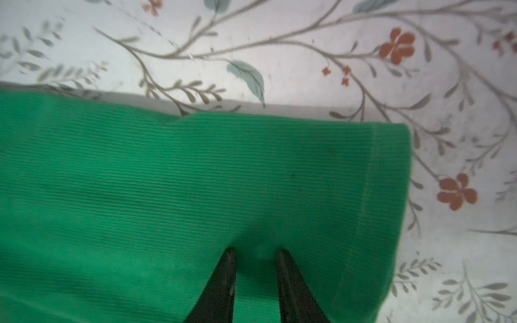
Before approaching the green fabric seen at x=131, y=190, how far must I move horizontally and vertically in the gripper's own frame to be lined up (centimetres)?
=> Left by 6.5cm, then up by 3.0cm.
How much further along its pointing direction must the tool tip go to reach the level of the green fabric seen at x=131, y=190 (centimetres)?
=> About 1.7cm.
